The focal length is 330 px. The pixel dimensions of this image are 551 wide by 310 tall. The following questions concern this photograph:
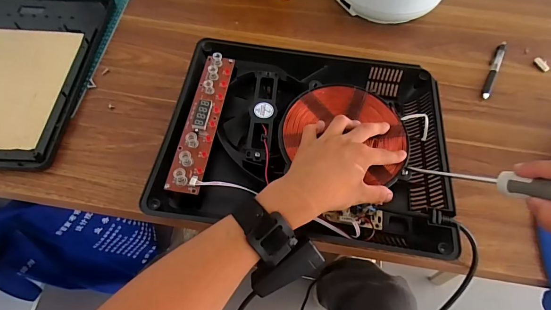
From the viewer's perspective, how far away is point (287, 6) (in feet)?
2.012

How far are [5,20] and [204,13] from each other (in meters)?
0.333

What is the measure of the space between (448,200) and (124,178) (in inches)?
15.46

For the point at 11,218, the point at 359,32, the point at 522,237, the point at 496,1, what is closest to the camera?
the point at 522,237

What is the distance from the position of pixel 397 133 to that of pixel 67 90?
1.534 feet

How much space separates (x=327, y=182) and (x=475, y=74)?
404mm

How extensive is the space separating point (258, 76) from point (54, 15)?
1.297ft

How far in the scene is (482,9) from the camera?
2.146ft

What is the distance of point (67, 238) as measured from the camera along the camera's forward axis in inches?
33.96

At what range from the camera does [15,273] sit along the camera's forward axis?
30.85 inches

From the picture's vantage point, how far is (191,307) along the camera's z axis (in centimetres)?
24.7

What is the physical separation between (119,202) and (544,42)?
2.474 feet

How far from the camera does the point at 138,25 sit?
0.565 m

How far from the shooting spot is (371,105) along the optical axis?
438 mm

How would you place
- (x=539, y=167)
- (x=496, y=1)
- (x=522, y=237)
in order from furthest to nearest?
(x=496, y=1) → (x=522, y=237) → (x=539, y=167)

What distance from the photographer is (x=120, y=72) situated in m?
0.514

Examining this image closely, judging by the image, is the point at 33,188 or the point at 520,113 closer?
the point at 33,188

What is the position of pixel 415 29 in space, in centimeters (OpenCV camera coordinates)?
(25.3, -22.6, 60.3)

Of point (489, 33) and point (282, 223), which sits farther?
point (489, 33)

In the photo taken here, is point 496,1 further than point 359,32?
Yes

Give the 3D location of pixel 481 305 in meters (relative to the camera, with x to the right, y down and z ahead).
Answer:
(0.628, 0.460, 1.015)

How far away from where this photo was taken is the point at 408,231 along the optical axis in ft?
1.302

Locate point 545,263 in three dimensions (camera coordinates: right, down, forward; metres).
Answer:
(0.318, 0.128, 0.394)
